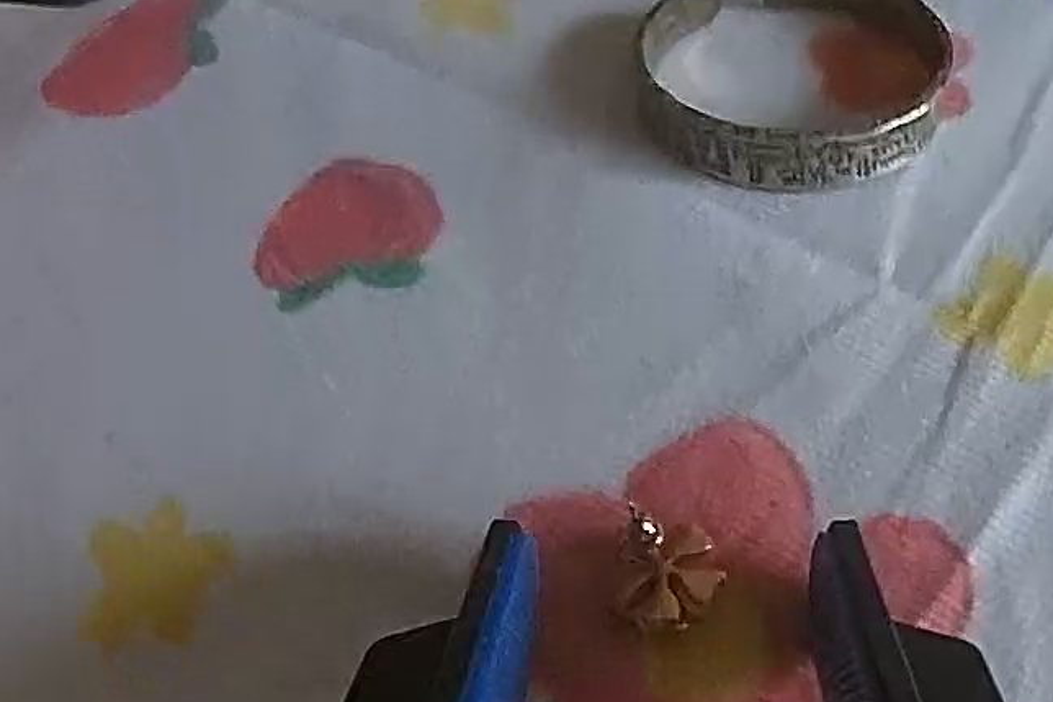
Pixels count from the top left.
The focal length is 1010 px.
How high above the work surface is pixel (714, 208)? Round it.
About 0 inches.

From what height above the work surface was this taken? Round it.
About 5 inches.

